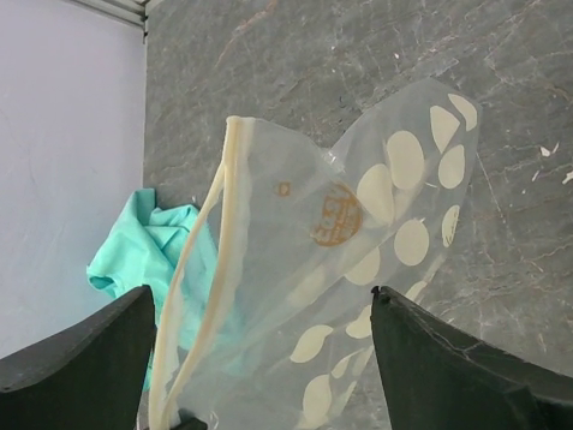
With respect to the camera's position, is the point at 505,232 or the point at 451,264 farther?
the point at 451,264

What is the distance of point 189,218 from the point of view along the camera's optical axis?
630mm

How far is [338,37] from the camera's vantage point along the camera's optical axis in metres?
0.480

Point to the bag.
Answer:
(363, 250)

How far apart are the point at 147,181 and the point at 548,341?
1.952 ft

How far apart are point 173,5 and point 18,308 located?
0.514 m

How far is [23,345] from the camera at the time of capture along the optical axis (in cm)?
67.8

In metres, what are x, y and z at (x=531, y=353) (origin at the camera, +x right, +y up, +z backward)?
(0.172, -0.097, -0.329)

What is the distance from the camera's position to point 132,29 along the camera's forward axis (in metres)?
0.839

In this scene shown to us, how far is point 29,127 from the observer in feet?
2.314

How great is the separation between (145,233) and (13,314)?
25.1 centimetres

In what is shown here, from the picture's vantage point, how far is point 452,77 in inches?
15.38

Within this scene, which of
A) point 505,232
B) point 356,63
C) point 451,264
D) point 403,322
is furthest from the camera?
point 356,63

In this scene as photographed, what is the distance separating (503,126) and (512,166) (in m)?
0.031

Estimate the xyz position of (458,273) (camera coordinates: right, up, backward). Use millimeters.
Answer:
(135, -46, -372)

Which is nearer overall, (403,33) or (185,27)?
(403,33)

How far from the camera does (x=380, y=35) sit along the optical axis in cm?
44.4

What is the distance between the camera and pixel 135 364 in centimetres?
12.4
